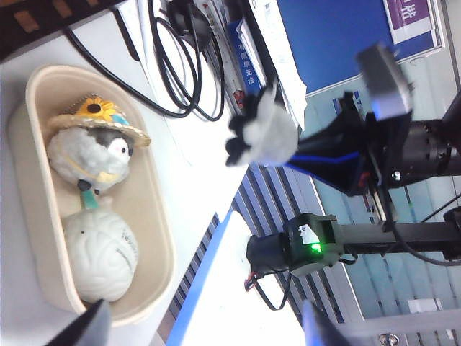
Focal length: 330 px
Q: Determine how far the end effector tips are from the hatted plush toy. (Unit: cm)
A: 17.4 cm.
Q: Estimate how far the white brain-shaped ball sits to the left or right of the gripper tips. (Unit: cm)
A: Left 8.3 cm.
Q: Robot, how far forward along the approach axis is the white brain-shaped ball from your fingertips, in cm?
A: 10.0 cm.
